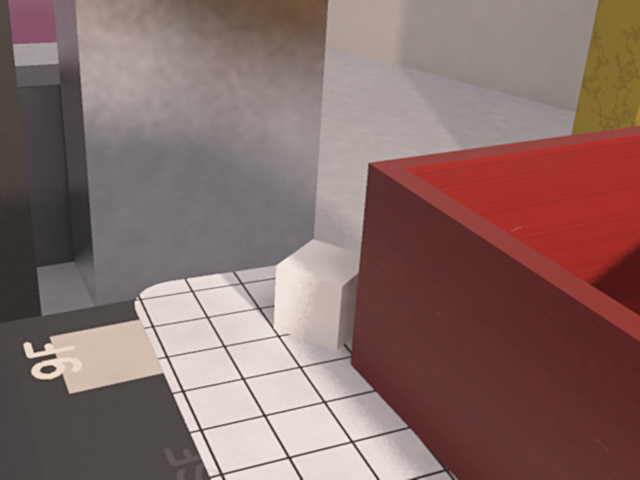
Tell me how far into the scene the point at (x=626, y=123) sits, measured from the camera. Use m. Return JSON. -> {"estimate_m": 2.03}
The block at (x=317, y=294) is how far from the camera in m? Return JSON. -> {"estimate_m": 0.29}
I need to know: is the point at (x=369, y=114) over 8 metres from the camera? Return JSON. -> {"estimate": false}
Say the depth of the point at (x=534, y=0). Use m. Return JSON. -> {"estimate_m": 3.79}
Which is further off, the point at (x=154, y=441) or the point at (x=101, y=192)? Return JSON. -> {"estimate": "point at (x=101, y=192)"}
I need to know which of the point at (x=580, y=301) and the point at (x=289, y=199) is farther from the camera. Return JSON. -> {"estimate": "point at (x=289, y=199)"}
